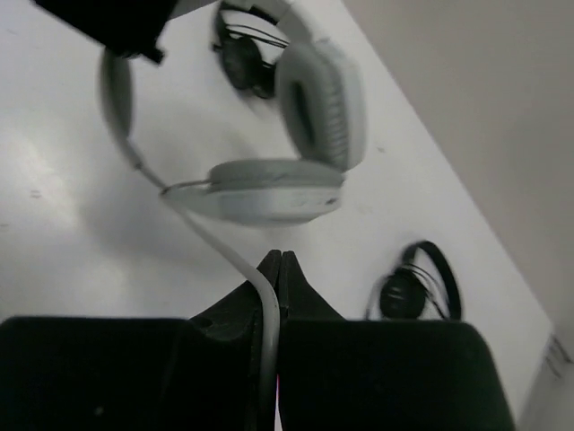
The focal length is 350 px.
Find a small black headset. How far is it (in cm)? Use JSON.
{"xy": [246, 69], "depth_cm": 46.8}
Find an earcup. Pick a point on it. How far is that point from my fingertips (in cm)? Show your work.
Where the fingertips would meet: at (281, 258), depth ~ 14.9 cm
Earcup: at (238, 174), depth ~ 23.4 cm
Forward = object depth - fingertip depth = 23.4 - 14.9 = 8.5 cm
Right of the fingertips ~ -3.2 cm
Down from the fingertips ~ -4.4 cm
Straight-line distance = sqrt(forward**2 + right**2 + down**2) = sqrt(8.5**2 + (-3.2)**2 + (-4.4)**2) = 10.1 cm
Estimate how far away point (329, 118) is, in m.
0.27
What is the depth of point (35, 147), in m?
0.37
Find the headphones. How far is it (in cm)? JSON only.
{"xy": [405, 291], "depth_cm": 49.6}
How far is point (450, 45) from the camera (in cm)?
58.2
